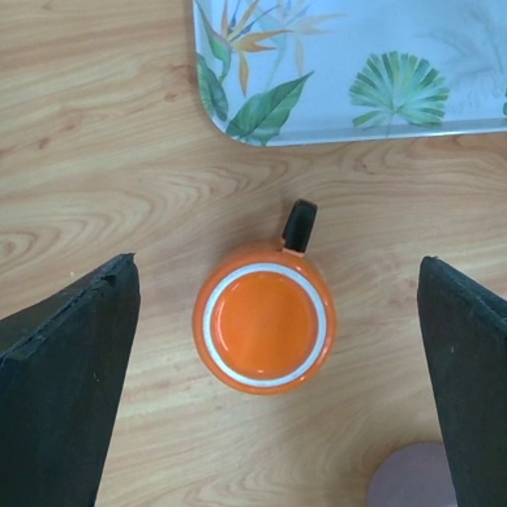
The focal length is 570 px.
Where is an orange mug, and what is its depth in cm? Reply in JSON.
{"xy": [262, 317], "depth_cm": 32.0}
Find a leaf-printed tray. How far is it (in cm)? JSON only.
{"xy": [374, 34], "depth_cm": 40.8}
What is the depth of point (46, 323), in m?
0.094
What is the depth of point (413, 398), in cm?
40.5
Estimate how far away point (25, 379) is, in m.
0.081
